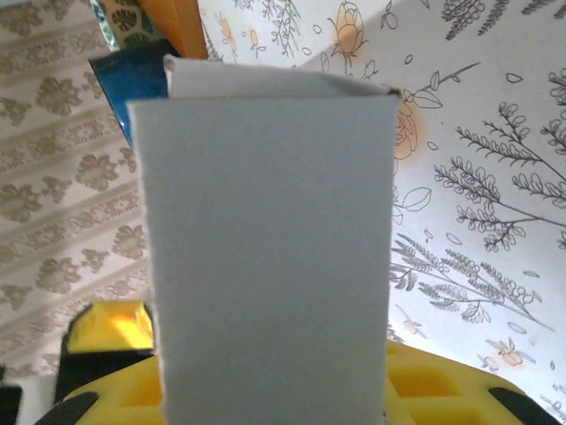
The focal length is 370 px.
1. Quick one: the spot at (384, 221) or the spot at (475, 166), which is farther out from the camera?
The spot at (475, 166).
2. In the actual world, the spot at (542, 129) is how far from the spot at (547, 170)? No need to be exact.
11 mm.
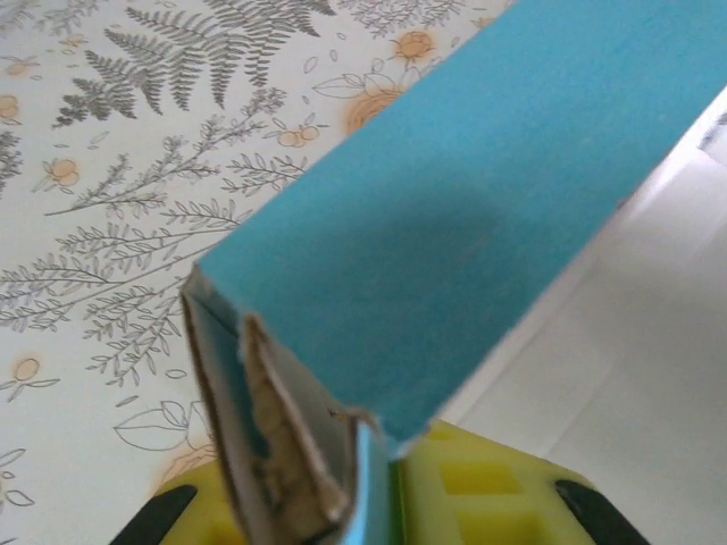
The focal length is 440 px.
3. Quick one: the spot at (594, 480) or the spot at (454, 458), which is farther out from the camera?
The spot at (594, 480).
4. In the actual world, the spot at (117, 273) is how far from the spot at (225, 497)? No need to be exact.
150 mm.
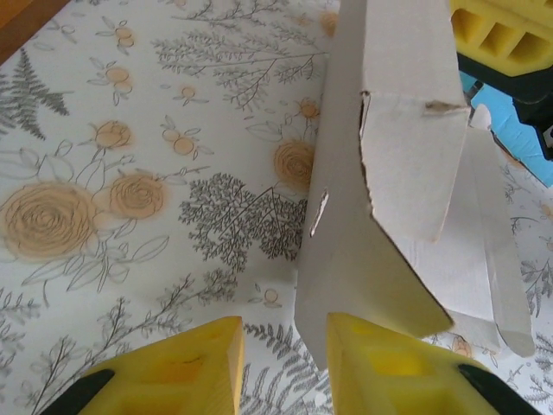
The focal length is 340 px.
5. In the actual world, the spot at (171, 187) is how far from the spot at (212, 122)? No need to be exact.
56 mm.
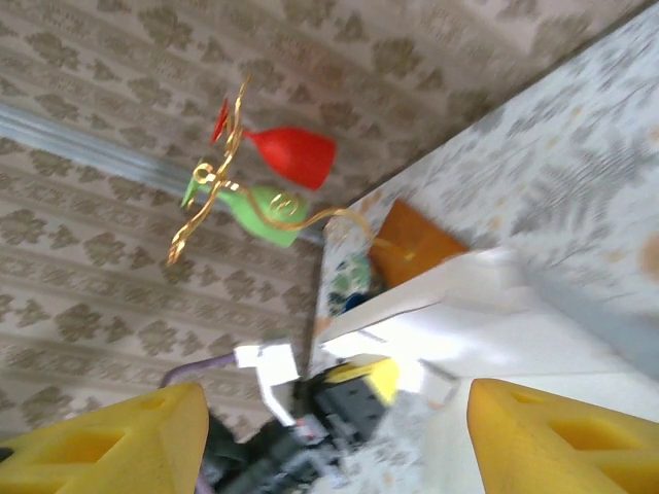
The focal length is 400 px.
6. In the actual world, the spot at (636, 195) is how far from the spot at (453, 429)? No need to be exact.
315 mm.
